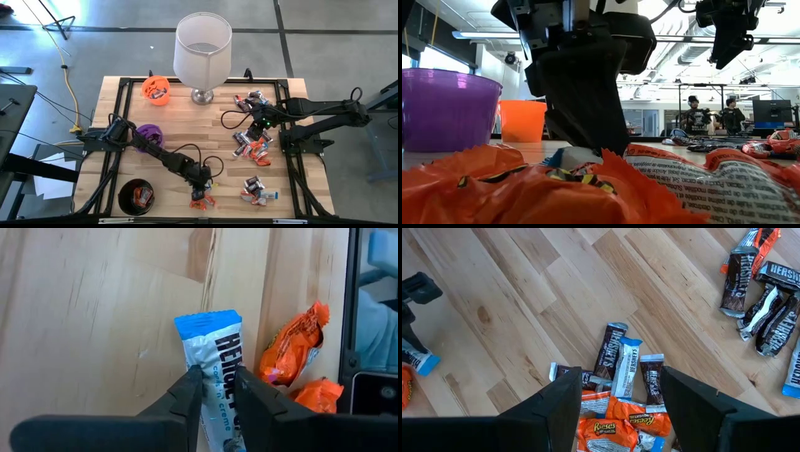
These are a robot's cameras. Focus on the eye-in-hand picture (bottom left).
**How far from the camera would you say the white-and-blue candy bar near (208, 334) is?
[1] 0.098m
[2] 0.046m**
[1] 0.098m

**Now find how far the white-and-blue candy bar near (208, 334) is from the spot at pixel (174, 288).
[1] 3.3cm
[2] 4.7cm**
[1] 3.3cm

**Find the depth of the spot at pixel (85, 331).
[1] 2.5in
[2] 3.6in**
[2] 3.6in

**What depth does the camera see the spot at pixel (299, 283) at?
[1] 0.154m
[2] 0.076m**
[1] 0.154m

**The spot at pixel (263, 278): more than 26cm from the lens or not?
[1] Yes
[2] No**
[2] No

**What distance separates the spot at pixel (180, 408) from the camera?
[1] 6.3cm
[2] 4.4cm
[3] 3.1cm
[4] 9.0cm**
[1] 6.3cm

